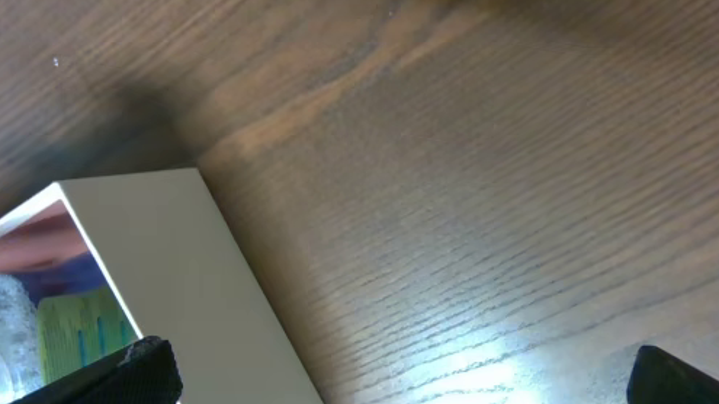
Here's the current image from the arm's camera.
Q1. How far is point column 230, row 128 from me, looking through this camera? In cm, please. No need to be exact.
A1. It's roughly 28 cm from the lens.

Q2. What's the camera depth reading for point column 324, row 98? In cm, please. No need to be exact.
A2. Depth: 26 cm.

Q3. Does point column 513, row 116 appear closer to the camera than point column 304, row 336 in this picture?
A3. Yes

